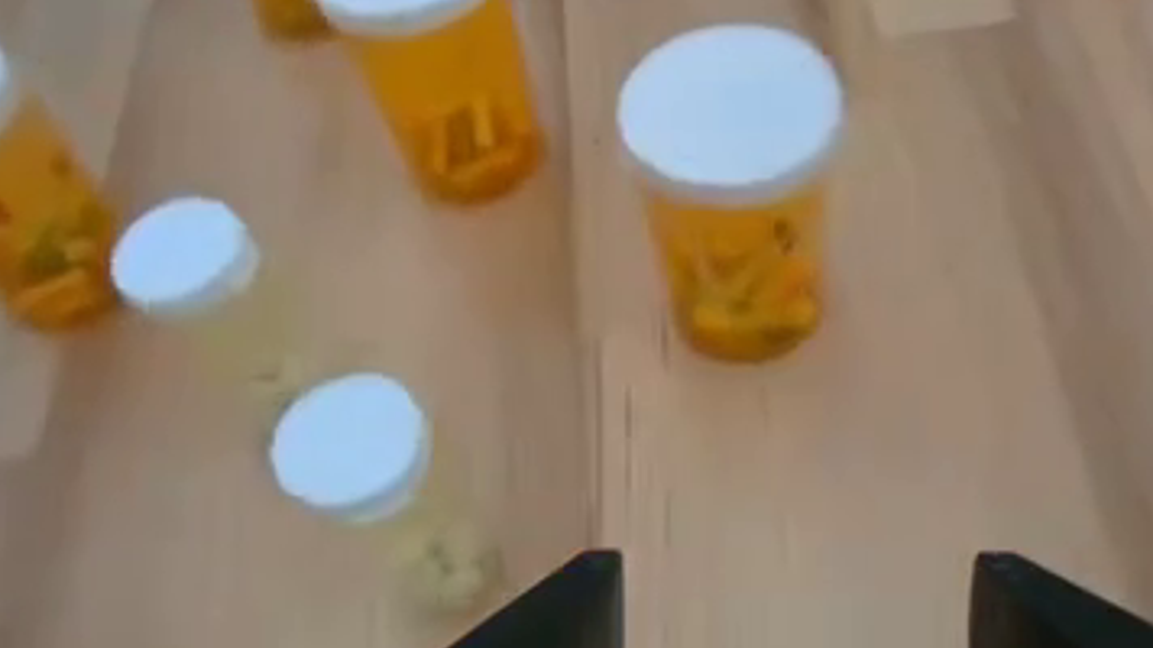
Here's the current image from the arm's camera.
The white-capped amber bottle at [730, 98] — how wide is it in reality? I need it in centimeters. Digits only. 3.6
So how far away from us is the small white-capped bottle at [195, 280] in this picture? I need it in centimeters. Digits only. 20.6
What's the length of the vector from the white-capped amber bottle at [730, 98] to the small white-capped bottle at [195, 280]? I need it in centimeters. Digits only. 11.2
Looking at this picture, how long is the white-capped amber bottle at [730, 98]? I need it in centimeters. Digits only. 7.6
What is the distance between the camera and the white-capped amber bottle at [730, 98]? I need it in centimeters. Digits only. 21.1
